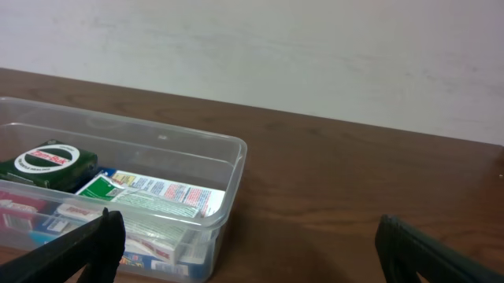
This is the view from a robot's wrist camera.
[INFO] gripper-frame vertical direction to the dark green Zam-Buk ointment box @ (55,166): down
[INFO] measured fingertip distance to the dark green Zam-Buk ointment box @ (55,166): 10.4 inches
